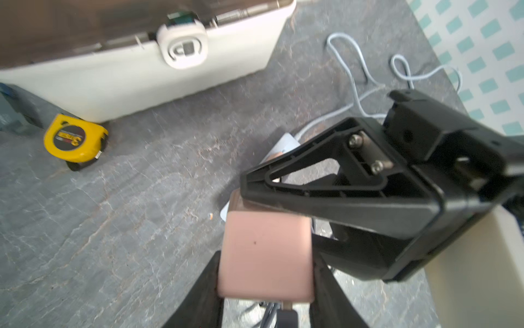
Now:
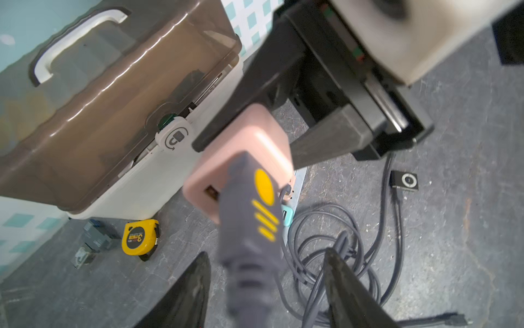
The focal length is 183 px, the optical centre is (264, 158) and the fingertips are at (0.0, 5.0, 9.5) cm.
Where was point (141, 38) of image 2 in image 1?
out of view
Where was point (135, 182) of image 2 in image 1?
[99, 71]
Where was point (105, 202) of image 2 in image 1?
[41, 75]
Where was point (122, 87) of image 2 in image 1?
out of view
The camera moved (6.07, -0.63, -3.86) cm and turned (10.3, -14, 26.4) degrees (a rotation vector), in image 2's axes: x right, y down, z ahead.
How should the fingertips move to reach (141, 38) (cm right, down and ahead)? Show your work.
Match in image 1: out of view, so can't triangulate
Depth: about 20.6 cm
Right of the camera: about -13.9 cm
Down from the camera: about -12.7 cm
Offset = (right, down, depth) - fingertips = (-13.9, -12.7, 20.6) - (0.0, 5.0, 9.5) = (-13.9, -17.7, 11.1) cm
Between the fingers? no
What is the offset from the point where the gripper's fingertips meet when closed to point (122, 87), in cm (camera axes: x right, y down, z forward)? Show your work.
Match in image 1: out of view, so can't triangulate
Depth: about 20.3 cm
Right of the camera: about -15.9 cm
Down from the camera: about -7.4 cm
Offset = (right, down, depth) - fingertips = (-15.9, -7.4, 20.3) - (0.0, 5.0, 9.5) = (-15.9, -12.4, 10.8) cm
Between the fingers? no
